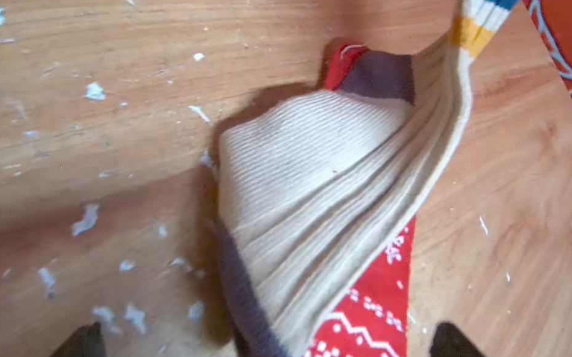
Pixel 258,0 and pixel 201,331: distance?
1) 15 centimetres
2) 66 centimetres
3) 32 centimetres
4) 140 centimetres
1
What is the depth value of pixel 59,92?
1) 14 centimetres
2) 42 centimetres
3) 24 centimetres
1
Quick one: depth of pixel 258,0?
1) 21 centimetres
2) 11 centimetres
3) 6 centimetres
1
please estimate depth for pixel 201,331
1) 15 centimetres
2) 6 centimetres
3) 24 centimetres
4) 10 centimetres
1
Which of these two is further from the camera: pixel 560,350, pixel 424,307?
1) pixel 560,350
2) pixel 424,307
1
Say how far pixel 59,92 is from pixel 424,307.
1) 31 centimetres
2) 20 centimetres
2
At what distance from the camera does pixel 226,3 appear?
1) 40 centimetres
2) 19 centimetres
2
